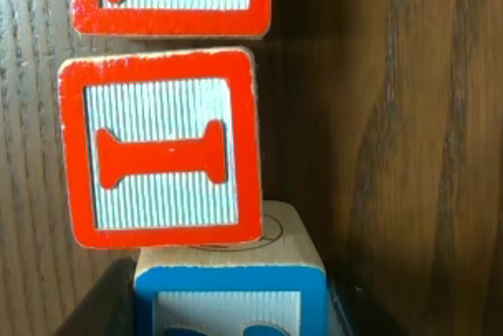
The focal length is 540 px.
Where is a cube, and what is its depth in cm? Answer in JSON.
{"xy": [229, 298], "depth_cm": 8.0}
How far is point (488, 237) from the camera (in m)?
0.110
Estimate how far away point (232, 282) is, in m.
0.080
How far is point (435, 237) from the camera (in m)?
0.110
